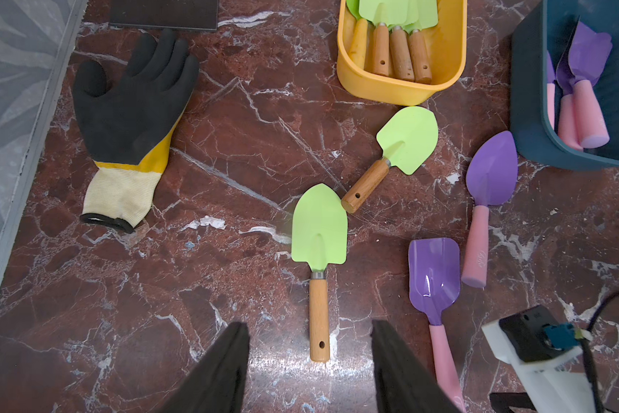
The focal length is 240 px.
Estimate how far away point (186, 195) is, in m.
0.313
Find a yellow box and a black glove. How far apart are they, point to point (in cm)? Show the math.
Yellow box: at (396, 92), depth: about 31.2 cm
Black glove: at (131, 103), depth: about 28.7 cm
Offset in the image plane: about 32.0 cm
Depth offset = 31.2 - 28.7 = 2.5 cm
Total distance = sqrt(offset in the image plane^2 + depth offset^2) = sqrt(32.0^2 + 2.5^2) = 32.1 cm
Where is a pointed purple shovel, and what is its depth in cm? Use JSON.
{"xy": [492, 171], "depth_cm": 35.2}
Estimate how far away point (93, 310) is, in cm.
28.3
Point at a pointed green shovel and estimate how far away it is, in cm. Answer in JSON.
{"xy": [319, 235], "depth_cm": 31.8}
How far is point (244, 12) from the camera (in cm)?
36.2
